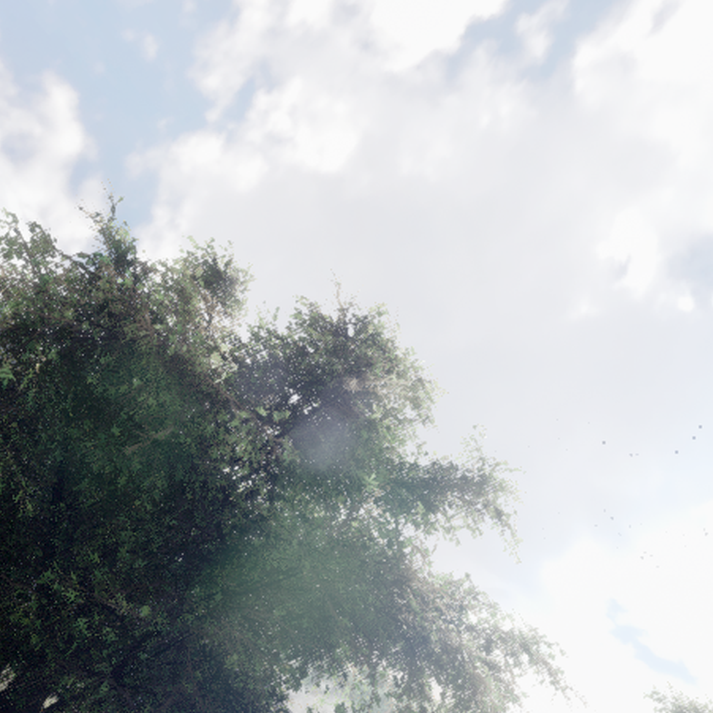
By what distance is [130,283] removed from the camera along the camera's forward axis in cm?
386

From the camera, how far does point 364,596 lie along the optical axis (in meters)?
4.03

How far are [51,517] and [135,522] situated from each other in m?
1.26

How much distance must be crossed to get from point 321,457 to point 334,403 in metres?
0.77

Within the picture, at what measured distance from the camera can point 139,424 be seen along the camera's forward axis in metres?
4.58

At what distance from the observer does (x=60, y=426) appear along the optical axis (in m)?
4.18

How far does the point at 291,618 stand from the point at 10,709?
3604mm

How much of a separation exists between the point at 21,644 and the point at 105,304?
3080 mm

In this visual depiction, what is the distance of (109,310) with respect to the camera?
12.8 ft

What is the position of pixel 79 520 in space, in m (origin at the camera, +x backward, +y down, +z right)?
(-4.80, 1.58, -2.67)

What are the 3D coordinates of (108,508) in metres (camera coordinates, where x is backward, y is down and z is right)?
(-4.84, 1.46, -2.41)

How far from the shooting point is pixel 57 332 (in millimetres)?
3245

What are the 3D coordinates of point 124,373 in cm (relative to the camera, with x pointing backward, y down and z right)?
(-400, 14, -188)

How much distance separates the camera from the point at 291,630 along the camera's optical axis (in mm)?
3977

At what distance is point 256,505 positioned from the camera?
166 inches

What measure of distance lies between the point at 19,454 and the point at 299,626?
3.09 meters

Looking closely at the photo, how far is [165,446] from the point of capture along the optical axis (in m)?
4.06
